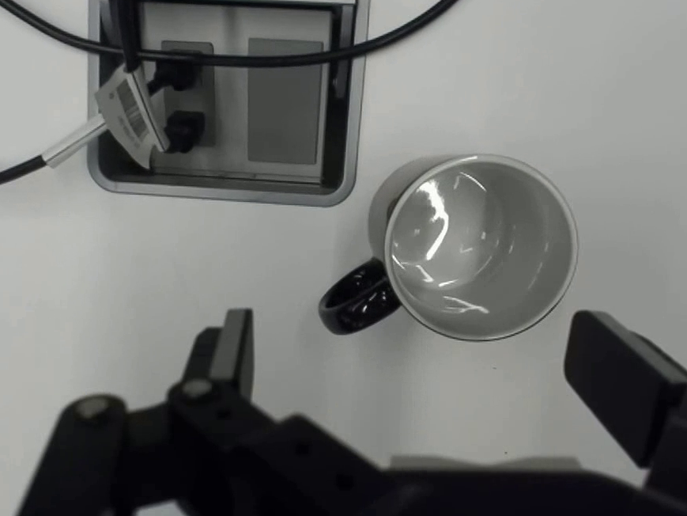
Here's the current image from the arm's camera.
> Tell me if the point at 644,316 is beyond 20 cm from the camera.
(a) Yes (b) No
a
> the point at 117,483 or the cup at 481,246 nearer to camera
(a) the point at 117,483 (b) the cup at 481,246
a
